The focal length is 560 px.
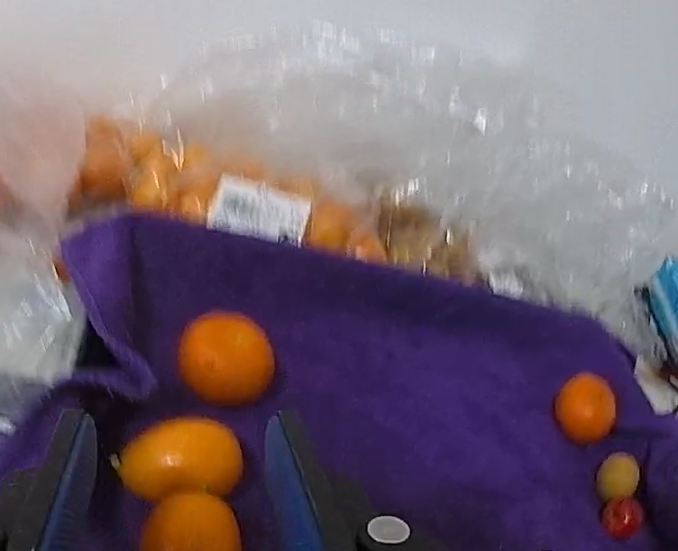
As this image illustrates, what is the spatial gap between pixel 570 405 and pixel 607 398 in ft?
0.09

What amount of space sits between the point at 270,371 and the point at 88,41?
28.0 centimetres

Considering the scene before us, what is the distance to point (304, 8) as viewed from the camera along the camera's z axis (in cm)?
37.2

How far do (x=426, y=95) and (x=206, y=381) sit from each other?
8.73 inches

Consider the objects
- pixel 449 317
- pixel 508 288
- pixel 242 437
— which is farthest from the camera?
pixel 508 288

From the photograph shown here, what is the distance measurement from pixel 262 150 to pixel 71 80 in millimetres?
156

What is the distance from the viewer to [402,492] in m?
0.23

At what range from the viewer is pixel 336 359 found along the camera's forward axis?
0.28 m

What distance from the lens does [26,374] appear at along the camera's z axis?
19.4cm

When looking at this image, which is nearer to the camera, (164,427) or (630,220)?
(164,427)

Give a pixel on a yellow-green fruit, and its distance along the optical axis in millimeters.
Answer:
[618, 476], 264 millimeters

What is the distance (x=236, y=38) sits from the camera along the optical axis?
37.2 cm

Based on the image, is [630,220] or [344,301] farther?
[630,220]

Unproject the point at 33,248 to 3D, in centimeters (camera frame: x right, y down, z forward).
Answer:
(-13.1, -1.2, 21.4)

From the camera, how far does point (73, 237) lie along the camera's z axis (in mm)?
237

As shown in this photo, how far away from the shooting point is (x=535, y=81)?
1.464 ft

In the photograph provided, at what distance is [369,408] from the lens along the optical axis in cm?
26.2

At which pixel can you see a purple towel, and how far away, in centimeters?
[415, 353], 31.1 centimeters

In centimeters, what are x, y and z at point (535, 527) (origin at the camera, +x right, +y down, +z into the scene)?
(10.2, 11.6, 23.7)
